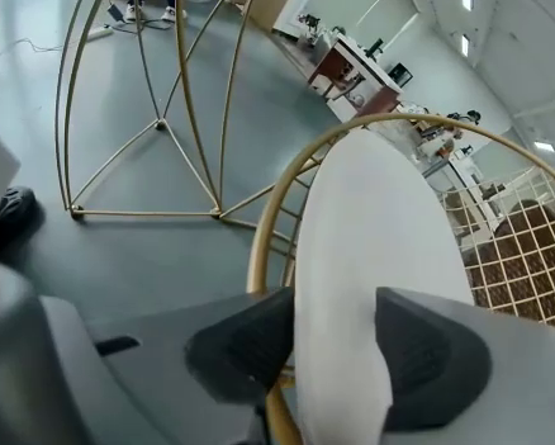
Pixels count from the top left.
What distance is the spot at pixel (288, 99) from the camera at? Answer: approximately 1.201 meters
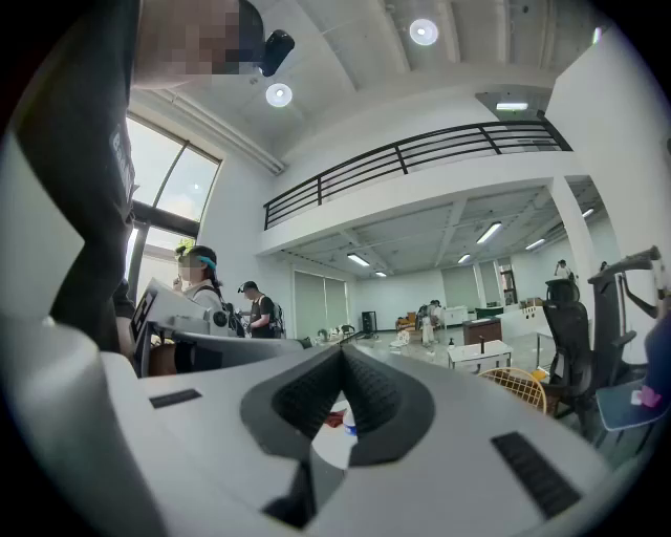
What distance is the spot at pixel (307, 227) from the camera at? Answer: approximately 2.554 meters
